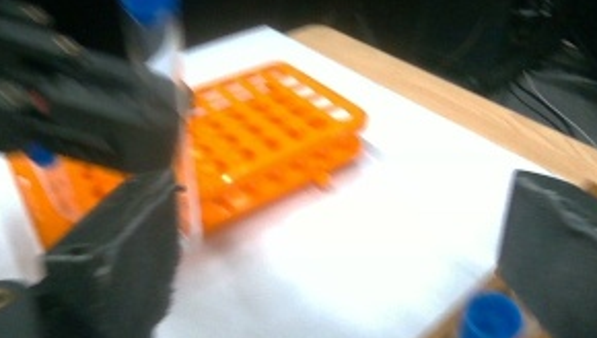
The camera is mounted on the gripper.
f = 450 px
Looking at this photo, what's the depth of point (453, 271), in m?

0.296 m

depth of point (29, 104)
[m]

0.125 m

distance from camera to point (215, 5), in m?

1.251 m

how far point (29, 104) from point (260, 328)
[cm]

18.7 cm

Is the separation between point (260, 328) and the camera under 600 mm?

Yes

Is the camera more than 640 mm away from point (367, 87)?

No

